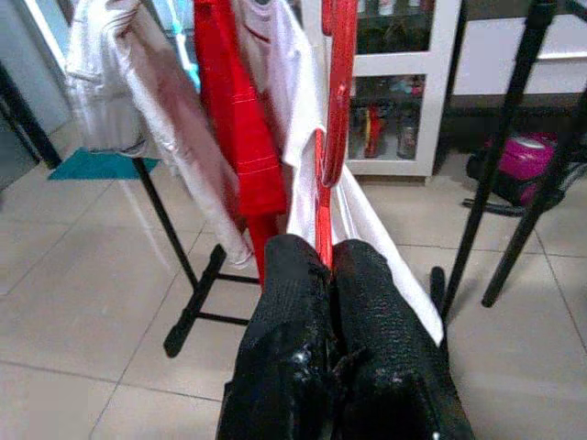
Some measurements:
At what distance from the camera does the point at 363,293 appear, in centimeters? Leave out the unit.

7.0

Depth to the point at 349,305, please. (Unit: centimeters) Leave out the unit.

6.9

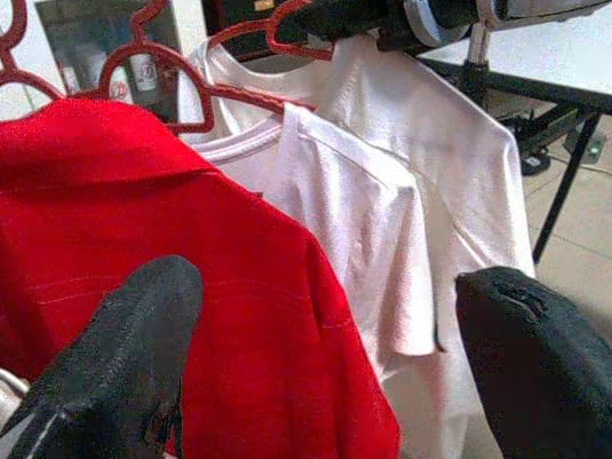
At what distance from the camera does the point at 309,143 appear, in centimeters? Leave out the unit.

30.7

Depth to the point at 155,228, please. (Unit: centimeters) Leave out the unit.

28.3

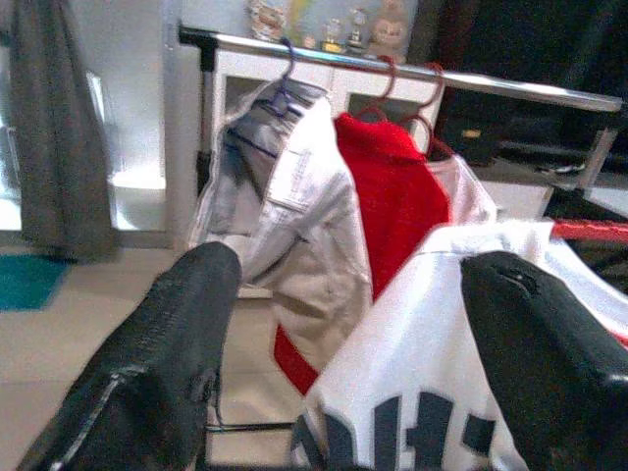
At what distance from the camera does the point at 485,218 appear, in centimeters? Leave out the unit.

57.0

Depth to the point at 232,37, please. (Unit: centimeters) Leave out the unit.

55.2

